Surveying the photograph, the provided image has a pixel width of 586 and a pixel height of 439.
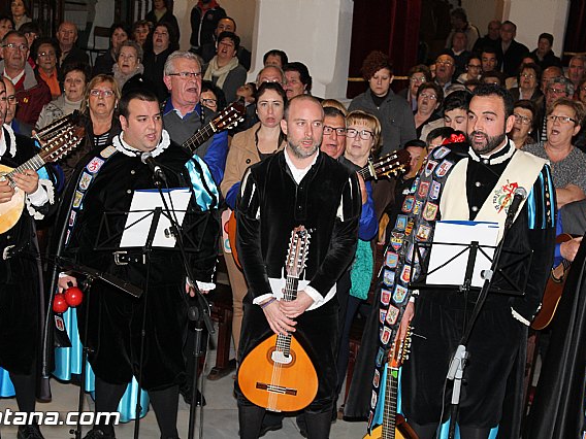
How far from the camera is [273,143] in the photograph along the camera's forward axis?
6.68m

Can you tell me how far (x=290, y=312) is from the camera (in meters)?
5.17

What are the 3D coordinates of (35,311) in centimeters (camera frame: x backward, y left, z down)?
(-568, 148, 53)

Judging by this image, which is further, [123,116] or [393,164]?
[393,164]

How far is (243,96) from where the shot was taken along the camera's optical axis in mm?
9541

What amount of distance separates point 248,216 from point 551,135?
2870 mm

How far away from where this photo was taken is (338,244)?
530 cm

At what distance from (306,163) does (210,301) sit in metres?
2.45

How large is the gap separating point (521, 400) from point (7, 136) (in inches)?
126

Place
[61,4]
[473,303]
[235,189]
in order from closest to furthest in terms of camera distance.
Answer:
[473,303], [235,189], [61,4]

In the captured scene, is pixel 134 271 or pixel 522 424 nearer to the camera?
pixel 134 271

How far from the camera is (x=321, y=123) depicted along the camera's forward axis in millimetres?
5293

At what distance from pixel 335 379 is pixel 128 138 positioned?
1753 millimetres

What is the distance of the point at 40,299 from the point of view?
18.6ft

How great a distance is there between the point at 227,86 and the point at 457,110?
4036 millimetres

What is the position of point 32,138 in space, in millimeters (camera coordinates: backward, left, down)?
(-5724, 1506, -468)

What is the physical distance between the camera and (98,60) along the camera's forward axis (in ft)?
39.7

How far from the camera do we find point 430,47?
19.3 m

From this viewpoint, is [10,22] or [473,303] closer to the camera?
[473,303]

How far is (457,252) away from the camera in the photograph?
474 centimetres

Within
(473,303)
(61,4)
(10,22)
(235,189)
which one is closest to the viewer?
(473,303)

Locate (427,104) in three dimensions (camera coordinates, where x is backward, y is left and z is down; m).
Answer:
(-9.64, -1.31, -1.12)

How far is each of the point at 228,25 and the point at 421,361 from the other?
856cm
